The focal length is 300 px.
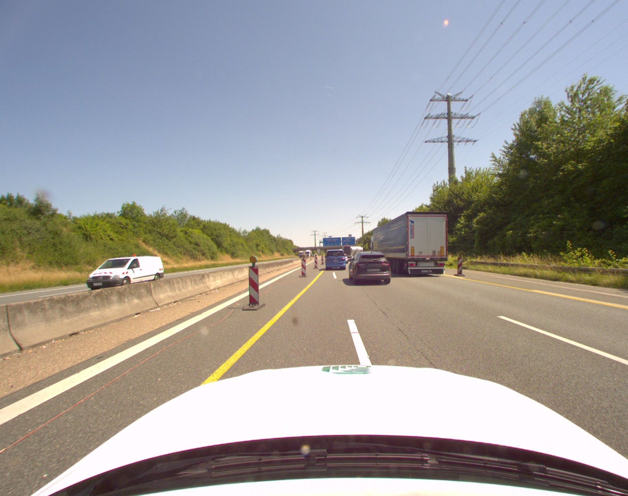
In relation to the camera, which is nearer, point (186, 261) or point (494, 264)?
point (494, 264)

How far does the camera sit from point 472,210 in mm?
35252

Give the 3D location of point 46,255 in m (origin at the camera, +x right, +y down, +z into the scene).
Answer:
(-25.35, 0.70, 31.74)

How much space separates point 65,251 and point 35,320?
111ft

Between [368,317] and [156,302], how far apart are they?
21.2 feet

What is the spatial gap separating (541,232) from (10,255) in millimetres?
44221

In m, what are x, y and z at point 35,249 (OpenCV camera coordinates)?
(-26.40, 0.19, 31.87)

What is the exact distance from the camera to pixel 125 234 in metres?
46.7

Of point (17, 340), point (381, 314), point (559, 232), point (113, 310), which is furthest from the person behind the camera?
point (559, 232)

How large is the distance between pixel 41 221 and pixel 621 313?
45.5 meters

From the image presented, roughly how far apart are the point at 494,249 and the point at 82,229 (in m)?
48.9

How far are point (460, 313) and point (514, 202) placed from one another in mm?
25779

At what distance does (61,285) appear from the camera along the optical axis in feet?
88.3

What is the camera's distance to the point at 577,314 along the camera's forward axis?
6.52 m

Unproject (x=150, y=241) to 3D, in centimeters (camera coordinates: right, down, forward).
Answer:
(-2723, -101, 5436)

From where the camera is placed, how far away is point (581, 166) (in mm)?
18834

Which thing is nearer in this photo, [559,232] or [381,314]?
[381,314]

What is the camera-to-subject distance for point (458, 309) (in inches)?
300

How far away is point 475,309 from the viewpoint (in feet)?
24.3

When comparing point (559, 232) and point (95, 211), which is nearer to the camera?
point (559, 232)

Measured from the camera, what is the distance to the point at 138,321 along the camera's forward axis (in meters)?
7.54

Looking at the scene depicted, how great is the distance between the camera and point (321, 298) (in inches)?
404

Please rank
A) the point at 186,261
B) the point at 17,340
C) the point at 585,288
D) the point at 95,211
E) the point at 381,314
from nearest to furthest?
the point at 17,340
the point at 381,314
the point at 585,288
the point at 95,211
the point at 186,261
